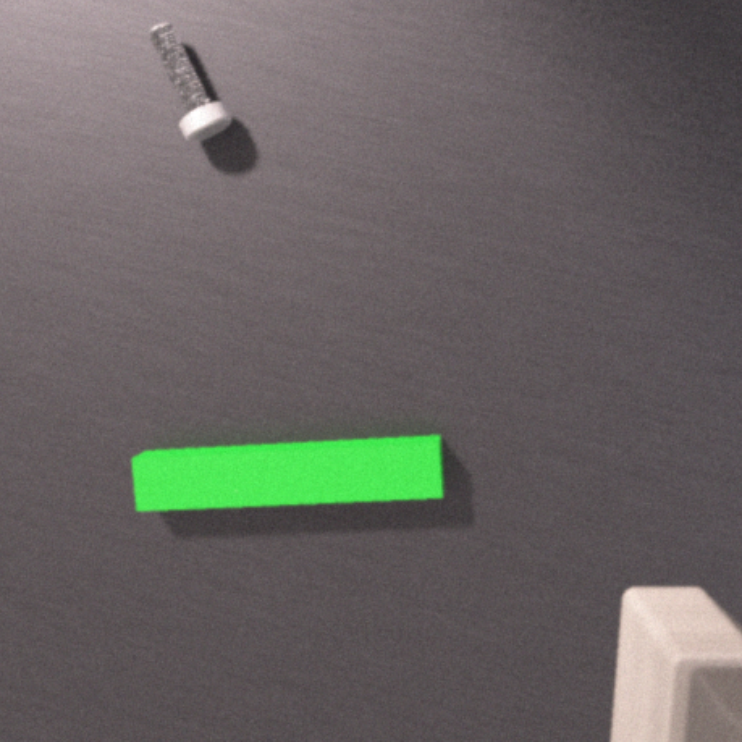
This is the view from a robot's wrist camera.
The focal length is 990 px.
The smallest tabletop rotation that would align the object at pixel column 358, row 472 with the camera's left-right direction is 4 deg.
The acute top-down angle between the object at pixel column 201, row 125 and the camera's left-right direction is 63 deg.
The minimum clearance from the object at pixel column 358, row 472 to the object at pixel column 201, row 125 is 96 mm.
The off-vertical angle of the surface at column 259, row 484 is 90 deg.
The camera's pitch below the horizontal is 81 deg.
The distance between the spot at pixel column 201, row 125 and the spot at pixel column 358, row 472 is 114 mm.
